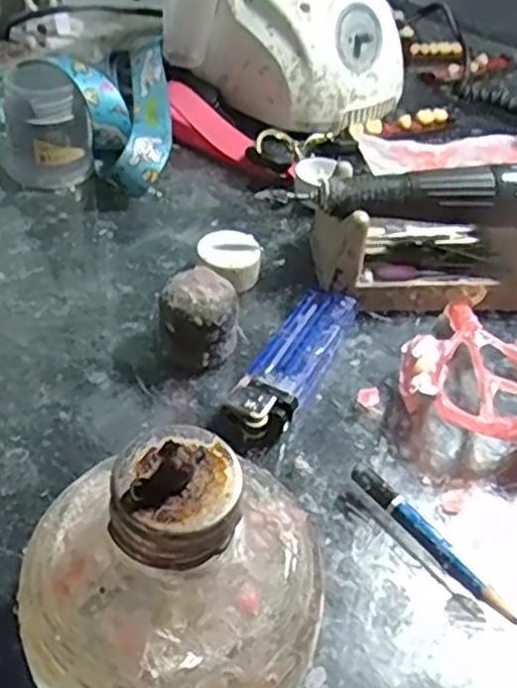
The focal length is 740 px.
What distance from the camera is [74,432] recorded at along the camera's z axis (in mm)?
267

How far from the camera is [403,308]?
0.325 m

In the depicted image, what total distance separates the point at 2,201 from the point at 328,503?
22.6cm

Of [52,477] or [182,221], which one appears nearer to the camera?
[52,477]

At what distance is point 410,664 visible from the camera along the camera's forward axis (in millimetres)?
215

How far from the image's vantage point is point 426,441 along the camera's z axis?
27.6 cm

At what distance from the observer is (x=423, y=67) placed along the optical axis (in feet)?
1.743

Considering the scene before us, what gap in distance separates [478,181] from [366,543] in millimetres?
163

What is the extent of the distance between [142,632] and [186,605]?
0.036 feet

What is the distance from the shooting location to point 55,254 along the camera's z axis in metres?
0.339

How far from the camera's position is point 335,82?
0.414 meters

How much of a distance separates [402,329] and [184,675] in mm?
189

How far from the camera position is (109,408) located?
10.85 inches

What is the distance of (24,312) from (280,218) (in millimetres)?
136

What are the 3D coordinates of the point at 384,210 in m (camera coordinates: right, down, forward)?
(0.054, -0.057, 0.312)

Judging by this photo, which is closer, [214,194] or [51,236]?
[51,236]

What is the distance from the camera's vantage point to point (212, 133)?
0.408 metres

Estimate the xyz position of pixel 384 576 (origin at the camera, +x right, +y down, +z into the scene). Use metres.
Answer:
(0.039, 0.072, 0.233)

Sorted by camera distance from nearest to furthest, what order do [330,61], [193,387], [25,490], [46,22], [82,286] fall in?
[25,490] → [193,387] → [82,286] → [330,61] → [46,22]

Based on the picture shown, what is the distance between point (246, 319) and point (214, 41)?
0.675ft

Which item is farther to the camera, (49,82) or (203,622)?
(49,82)

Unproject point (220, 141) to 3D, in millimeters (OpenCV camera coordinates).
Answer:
(-21, -113, 406)

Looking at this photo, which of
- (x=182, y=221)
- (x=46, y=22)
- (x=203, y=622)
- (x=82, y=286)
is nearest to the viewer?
(x=203, y=622)
